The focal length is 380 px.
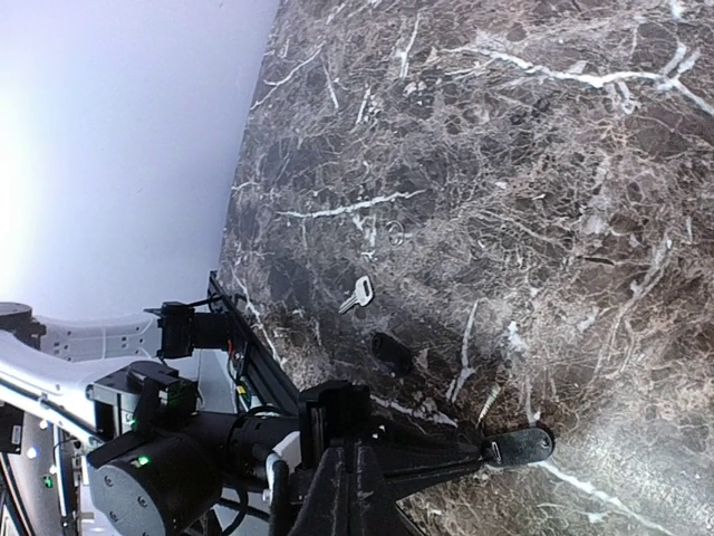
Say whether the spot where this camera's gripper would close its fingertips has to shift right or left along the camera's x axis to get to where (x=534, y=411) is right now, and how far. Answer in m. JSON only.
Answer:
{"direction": "right", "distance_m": 0.107}

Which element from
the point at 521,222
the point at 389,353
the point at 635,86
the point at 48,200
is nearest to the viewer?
the point at 635,86

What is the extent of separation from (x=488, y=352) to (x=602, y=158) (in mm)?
133

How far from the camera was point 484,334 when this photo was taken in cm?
22.7

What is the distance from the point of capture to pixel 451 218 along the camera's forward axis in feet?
0.85

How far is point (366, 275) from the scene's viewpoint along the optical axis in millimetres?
335

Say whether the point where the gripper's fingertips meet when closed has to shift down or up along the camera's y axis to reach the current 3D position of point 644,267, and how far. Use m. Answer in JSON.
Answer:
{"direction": "up", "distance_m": 0.053}

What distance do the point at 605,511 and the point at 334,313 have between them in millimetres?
288

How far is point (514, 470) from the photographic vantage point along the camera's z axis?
0.19 meters

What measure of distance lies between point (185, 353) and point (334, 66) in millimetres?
467

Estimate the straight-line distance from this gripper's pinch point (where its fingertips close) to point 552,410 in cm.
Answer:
14.5

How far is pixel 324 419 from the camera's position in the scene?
0.20 meters

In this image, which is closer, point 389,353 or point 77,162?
point 389,353

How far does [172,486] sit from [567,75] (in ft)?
1.07

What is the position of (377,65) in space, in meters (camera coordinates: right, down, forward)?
(0.031, -0.204, 0.346)

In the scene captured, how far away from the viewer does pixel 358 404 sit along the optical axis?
236 millimetres

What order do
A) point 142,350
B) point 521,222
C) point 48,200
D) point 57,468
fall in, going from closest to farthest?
1. point 521,222
2. point 142,350
3. point 48,200
4. point 57,468

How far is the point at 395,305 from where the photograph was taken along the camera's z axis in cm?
29.9

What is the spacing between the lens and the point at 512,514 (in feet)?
0.61

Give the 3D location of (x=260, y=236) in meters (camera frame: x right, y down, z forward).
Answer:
(-0.128, -0.049, 0.560)

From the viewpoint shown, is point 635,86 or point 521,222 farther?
point 521,222

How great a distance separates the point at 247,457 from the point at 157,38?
0.76 m

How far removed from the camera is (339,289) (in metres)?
0.37

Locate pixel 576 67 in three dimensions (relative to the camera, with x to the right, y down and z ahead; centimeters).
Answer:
(13.6, -11.9, 17.7)

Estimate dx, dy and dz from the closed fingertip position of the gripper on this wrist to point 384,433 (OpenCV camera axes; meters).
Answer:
(0.024, 0.054, 0.137)

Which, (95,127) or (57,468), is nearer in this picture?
(95,127)

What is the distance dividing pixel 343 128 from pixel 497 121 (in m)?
0.20
